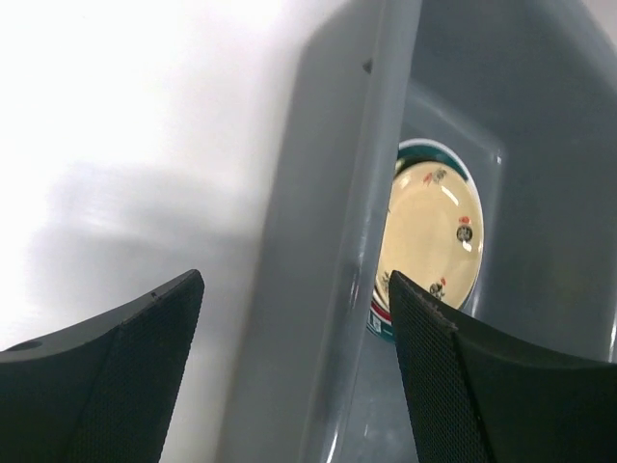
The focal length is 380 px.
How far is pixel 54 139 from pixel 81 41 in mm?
62

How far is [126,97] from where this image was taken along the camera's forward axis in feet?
0.799

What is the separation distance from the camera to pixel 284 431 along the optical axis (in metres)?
0.203

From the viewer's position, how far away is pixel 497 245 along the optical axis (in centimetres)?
46.8

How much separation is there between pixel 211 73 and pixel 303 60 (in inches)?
3.08

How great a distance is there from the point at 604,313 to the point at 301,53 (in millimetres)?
386

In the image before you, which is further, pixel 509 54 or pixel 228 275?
pixel 509 54

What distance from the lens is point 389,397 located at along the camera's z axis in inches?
15.52

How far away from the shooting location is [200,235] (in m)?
0.275

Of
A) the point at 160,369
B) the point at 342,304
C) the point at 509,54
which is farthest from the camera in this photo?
the point at 509,54

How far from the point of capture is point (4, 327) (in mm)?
215

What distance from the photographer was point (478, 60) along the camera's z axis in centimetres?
32.8

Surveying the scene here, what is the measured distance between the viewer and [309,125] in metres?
0.262

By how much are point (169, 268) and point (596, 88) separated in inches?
15.75

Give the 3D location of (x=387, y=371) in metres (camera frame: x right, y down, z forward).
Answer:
(0.081, 0.141, 0.389)

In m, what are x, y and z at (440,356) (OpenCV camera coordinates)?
(0.031, 0.029, 0.090)

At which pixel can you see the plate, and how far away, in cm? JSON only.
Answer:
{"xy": [431, 231], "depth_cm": 37.1}

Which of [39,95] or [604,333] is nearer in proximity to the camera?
[39,95]
